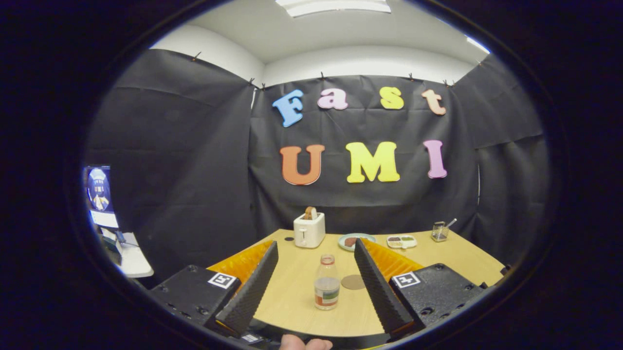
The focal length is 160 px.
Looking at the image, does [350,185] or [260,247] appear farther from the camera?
[350,185]

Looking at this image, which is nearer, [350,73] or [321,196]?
[321,196]

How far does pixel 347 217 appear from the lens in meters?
0.972

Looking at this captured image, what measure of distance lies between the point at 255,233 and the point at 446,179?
4.886 feet

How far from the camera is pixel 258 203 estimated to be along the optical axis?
1121 mm

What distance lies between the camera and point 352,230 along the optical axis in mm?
959

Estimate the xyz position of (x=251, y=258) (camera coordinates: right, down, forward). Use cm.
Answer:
(-5.1, 7.0, 10.4)

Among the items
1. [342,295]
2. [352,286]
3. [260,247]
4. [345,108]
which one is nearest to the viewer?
[260,247]

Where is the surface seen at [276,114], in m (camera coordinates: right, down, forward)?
(-0.334, -0.634, 1.200)

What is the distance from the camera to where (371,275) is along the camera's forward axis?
0.091 meters

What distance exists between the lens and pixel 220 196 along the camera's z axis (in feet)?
2.998

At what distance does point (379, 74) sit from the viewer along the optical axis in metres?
1.197

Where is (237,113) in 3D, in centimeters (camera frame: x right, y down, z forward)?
(-63.0, -62.0, 105.5)

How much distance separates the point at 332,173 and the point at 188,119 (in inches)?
41.31

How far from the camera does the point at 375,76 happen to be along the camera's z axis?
1.078 metres

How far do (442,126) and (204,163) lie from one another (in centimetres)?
174.1

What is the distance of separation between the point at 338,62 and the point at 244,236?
2.364 metres

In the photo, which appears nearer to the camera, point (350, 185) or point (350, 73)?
point (350, 185)

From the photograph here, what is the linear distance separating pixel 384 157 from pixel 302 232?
2.452 feet

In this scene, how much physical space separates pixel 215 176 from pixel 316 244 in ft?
2.573

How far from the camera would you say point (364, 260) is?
4.40 inches

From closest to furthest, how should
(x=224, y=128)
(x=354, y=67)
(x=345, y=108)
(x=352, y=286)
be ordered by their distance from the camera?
(x=352, y=286)
(x=224, y=128)
(x=345, y=108)
(x=354, y=67)

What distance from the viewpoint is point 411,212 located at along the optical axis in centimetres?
90.4
